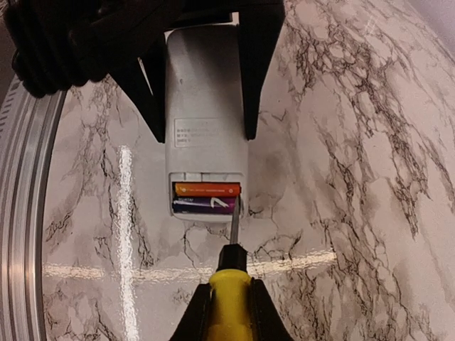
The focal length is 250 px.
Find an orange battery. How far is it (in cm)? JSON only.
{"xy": [183, 188], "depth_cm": 15.8}
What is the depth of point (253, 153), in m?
0.230
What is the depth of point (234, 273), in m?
0.091
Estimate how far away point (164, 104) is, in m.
0.154
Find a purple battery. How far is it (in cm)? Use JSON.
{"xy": [202, 205], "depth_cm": 15.9}
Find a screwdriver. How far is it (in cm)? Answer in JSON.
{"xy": [229, 320], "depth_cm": 7.2}
